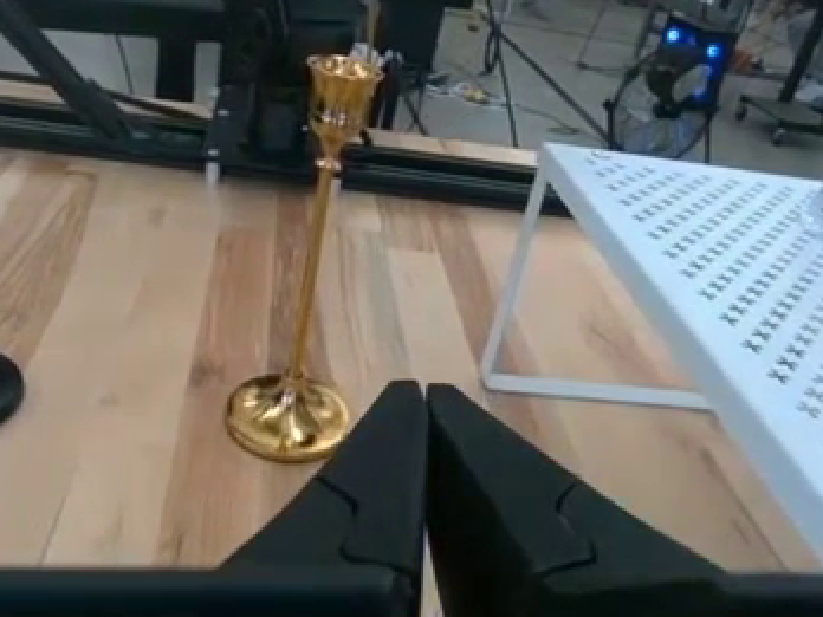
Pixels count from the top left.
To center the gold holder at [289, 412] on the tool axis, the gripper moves 1.7 inches to the left and 5.7 inches down.
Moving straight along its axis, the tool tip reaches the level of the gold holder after 10.0 inches.
